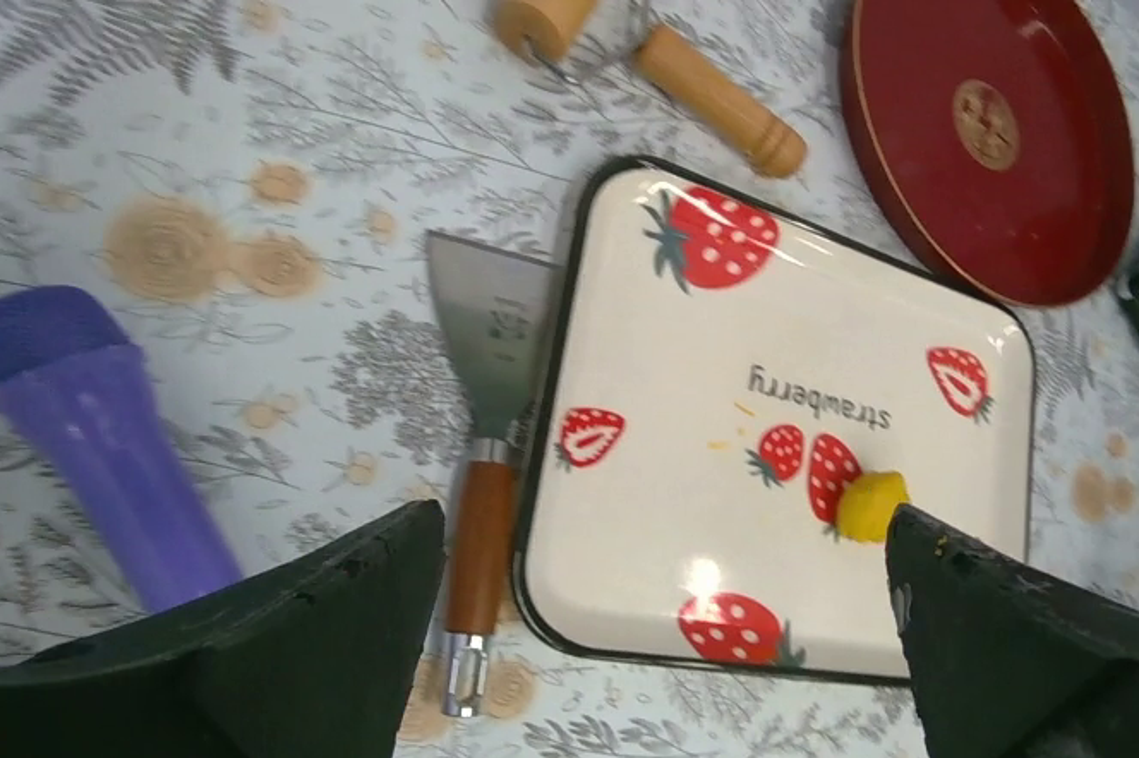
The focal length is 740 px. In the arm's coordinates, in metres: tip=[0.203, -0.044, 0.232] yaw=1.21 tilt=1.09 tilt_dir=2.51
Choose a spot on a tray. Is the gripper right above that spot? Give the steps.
Tray: at (688, 565)
Where the gripper would land: (446, 523)
Error right in the image ≈ 0.128 m
Error up in the image ≈ -0.021 m
Image right, in the arm's axes = (cos(yaw), sin(yaw)) = (cos(1.21), sin(1.21)) = (0.353, 0.936)
Image up, in the arm's axes = (-sin(yaw), cos(yaw)) = (-0.936, 0.353)
Move = error right × image right + error up × image up = 0.128 × (0.353, 0.936) + (-0.021) × (-0.936, 0.353) = (0.065, 0.112) m
New position = tip + move = (0.203, -0.044) + (0.065, 0.112) = (0.268, 0.068) m
Length of the move = √(0.065² + 0.112²) = 0.129 m
Lined up (within 0.02 m)? 0.129 ≥ 0.02, so no
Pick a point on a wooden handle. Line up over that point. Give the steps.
Wooden handle: at (673, 64)
Where the gripper would land: (446, 523)
Error right in the image ≈ 0.104 m
Error up in the image ≈ 0.253 m
Image right, in the arm's axes = (cos(yaw), sin(yaw)) = (cos(1.21), sin(1.21)) = (0.353, 0.936)
Image up, in the arm's axes = (-sin(yaw), cos(yaw)) = (-0.936, 0.353)
Move = error right × image right + error up × image up = 0.104 × (0.353, 0.936) + 0.253 × (-0.936, 0.353) = (-0.200, 0.187) m
New position = tip + move = (0.203, -0.044) + (-0.200, 0.187) = (0.003, 0.143) m
Length of the move = √((-0.200)² + 0.187²) = 0.274 m
Lined up to begin with (within 0.02 m)? 0.274 ≥ 0.02, so no
